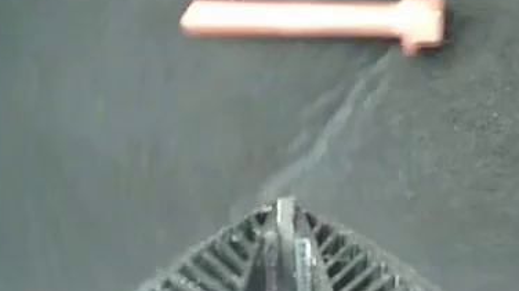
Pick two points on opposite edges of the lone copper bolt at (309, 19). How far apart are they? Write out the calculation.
Physical size ≈ 7.4 cm
Edge pixels: (180, 19), (445, 19)
Size in the image = 445 - 180 = 265 px
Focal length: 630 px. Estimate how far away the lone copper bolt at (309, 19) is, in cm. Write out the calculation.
Distance = focal length * physical size / size in the image = 630 * 7.4 / 265 = 17.6 cm
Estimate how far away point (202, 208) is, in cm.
20.3
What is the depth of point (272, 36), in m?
0.179
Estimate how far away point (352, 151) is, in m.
0.191
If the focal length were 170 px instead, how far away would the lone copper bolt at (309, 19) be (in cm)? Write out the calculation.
Distance = focal length * physical size / size in the image = 170 * 7.4 / 265 = 4.7 cm
